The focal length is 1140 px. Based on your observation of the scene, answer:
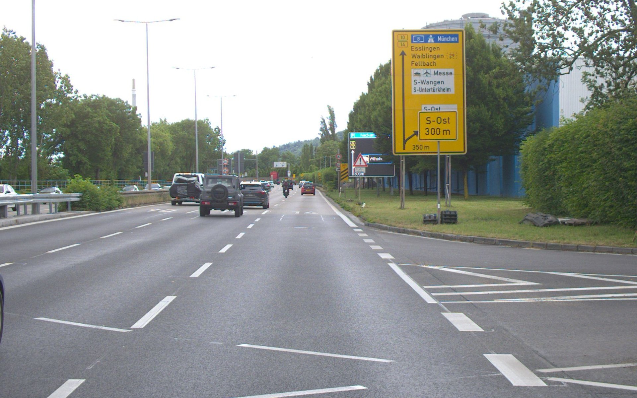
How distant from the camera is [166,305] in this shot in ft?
44.5

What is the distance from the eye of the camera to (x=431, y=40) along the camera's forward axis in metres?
50.2

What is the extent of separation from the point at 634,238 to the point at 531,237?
2.72m

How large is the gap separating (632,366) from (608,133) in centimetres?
2204

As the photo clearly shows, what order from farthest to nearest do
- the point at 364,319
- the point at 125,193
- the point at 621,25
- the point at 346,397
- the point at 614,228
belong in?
the point at 125,193 → the point at 621,25 → the point at 614,228 → the point at 364,319 → the point at 346,397

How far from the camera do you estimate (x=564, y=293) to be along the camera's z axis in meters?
15.6

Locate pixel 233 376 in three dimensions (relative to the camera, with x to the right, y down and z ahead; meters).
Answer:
(-0.66, 1.44, 9.07)

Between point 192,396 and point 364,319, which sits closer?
point 192,396

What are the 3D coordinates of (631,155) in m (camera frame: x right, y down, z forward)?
(7.95, -0.99, 28.67)

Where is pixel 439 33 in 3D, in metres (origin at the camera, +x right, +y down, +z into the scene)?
(5.44, -7.08, 50.19)

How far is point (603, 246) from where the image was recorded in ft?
80.5

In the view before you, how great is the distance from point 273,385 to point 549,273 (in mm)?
11016

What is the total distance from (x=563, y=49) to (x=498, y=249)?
20899mm

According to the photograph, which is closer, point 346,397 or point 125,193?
point 346,397

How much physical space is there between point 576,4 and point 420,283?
29.7 meters

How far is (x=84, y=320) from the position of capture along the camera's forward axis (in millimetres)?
12191

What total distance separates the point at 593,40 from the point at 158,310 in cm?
2846

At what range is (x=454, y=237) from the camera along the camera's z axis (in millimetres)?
29718

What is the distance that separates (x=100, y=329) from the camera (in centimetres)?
1155

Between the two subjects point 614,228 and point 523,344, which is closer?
point 523,344

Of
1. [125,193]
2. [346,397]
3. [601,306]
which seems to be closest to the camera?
[346,397]

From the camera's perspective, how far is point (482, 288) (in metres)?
16.3

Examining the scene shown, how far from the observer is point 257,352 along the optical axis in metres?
10.2
